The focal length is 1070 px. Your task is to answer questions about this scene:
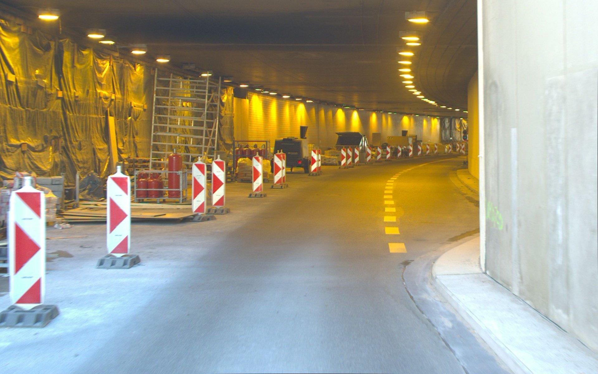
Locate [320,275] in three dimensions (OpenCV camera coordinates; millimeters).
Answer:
(288, 1141, 13206)

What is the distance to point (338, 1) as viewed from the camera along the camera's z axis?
846 inches

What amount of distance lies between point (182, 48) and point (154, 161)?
364 cm

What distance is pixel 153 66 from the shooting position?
36.4m

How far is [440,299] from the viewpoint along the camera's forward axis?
1129cm

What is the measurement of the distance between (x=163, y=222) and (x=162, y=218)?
8 cm

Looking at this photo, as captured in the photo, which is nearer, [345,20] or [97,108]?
[345,20]

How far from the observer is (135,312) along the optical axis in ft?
33.6

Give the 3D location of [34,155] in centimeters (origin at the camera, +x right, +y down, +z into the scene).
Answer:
(-592, -62, 2410)

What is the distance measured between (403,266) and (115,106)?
19.1m

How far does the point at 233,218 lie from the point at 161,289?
10.3 metres

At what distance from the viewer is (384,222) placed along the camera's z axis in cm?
2211

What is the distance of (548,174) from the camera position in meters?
9.25

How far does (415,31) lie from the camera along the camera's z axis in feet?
88.4

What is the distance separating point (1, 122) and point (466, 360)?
52.0ft

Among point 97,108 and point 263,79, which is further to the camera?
point 263,79

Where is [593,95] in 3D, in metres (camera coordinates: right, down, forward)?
(2.13, -0.62, 7.64)

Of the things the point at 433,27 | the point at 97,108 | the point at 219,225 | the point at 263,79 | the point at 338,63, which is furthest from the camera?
the point at 263,79

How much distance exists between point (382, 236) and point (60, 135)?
10611 mm

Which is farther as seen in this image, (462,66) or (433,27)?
(462,66)

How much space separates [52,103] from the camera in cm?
2576

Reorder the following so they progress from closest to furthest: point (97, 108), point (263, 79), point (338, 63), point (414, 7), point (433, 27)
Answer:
point (414, 7) → point (433, 27) → point (97, 108) → point (338, 63) → point (263, 79)

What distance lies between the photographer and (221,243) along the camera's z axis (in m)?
17.2
